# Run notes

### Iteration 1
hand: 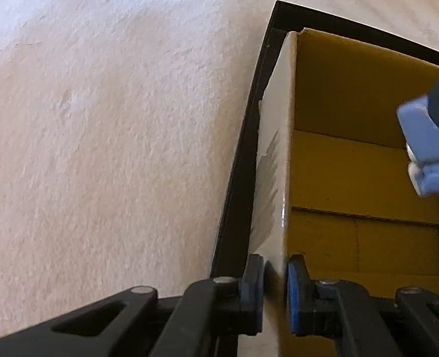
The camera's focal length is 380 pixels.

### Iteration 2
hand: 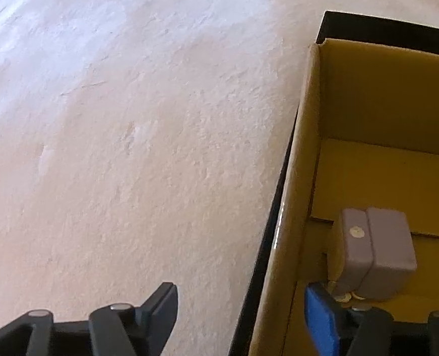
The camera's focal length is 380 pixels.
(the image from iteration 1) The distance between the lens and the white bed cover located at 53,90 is 0.29 meters.
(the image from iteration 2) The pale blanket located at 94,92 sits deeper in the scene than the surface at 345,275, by 0.19 meters.
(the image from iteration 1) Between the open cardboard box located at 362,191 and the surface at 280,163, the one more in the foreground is the surface at 280,163.
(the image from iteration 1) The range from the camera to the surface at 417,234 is 0.24 meters.
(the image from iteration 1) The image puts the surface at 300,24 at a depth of 0.34 meters.
